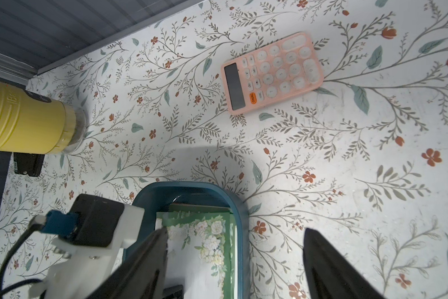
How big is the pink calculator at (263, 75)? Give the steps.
Physical size ≈ 14.1 cm
Edge pixels: (224, 90), (316, 57)
Apparent size = √((316 − 224)² + (90 − 57)²) = 98 px
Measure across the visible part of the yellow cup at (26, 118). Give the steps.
Physical size ≈ 10.6 cm
Edge pixels: (20, 152), (31, 92)
Apparent size = √((31 − 20)² + (152 − 92)²) = 61 px
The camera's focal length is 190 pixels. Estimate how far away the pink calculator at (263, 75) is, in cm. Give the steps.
Distance from the camera = focal length × physical size / apparent size = 190 × 14.1 / 98 = 27.3 cm
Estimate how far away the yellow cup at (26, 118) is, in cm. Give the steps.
Distance from the camera = focal length × physical size / apparent size = 190 × 10.6 / 61 = 33.0 cm
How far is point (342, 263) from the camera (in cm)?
7.1
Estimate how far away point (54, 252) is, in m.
0.388
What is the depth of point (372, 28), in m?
0.256
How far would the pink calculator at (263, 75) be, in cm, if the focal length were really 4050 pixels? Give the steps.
Distance from the camera = focal length × physical size / apparent size = 4050 × 14.1 / 98 = 582.7 cm
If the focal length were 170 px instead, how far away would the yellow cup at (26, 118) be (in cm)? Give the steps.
Distance from the camera = focal length × physical size / apparent size = 170 × 10.6 / 61 = 29.5 cm
